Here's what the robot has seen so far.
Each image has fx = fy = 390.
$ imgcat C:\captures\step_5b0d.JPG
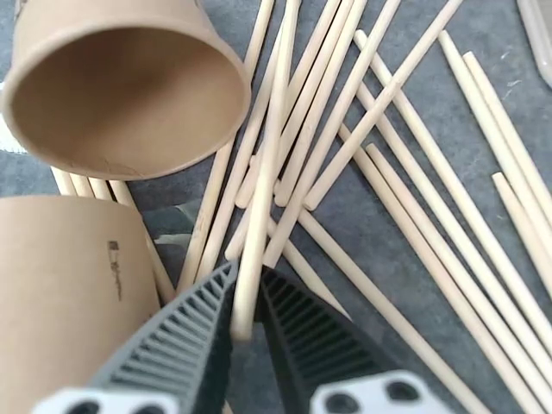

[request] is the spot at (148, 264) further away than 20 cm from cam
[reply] no
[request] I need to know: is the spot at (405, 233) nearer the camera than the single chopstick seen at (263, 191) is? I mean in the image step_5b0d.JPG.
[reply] no
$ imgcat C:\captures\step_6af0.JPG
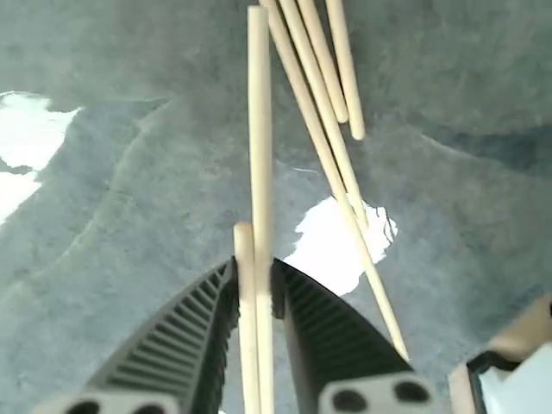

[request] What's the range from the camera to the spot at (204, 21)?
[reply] About 16.0 cm.
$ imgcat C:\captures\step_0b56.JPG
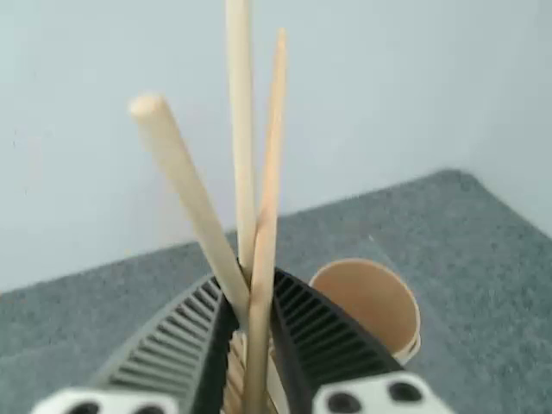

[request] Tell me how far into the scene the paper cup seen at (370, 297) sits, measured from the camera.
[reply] Depth: 30.3 cm.
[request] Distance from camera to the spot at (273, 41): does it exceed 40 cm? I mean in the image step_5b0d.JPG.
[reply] no
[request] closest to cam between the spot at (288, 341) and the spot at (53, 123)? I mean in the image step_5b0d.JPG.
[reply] That's the spot at (288, 341).
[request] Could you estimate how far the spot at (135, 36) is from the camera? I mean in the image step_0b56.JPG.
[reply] Estimated at 35.3 cm.
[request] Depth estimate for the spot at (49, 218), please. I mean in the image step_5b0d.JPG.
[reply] Approximately 9.3 cm.
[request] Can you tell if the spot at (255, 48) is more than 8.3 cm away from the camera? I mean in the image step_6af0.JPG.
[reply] yes
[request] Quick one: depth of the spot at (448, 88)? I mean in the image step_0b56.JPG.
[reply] Roughly 59.8 cm.
